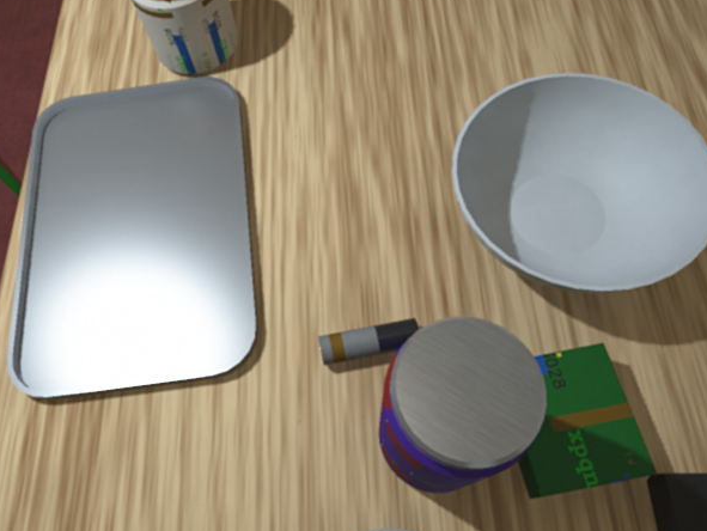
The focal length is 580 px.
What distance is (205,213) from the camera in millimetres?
465

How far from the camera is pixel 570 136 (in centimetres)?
46.8

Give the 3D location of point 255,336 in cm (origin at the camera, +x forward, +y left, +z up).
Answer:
(41.6, 7.2, -5.2)

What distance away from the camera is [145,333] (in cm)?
42.4

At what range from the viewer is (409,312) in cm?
43.0

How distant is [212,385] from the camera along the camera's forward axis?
410 millimetres

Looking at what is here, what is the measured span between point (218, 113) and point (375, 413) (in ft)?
0.967

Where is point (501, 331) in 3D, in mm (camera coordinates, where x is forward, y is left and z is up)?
(266, -67, -30)

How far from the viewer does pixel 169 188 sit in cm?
47.6

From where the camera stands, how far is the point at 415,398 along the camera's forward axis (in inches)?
10.02

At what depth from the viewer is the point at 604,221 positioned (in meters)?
0.453

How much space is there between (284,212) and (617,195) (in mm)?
260

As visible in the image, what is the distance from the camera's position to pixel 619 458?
36.0 centimetres

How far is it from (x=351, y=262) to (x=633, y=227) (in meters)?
0.210

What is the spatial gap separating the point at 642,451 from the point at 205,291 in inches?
12.29

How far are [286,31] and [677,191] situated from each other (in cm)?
36.2

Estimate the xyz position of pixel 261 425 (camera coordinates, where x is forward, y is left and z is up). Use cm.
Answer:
(39.8, 6.5, -11.2)
